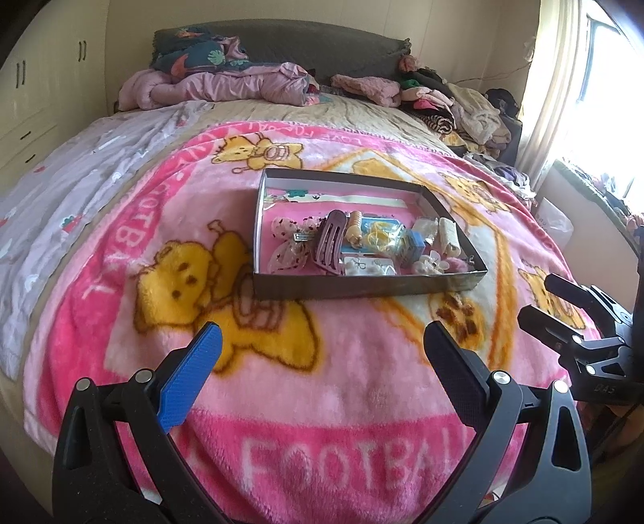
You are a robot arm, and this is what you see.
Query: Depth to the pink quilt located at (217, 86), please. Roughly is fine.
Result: 97 centimeters
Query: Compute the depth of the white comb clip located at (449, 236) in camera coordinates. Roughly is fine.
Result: 32 centimeters
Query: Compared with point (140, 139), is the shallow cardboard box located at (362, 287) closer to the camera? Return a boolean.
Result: True
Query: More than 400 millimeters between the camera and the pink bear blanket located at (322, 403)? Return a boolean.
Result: False
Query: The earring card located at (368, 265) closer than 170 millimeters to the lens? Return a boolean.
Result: False
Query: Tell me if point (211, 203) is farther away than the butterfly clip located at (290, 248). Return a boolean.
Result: True
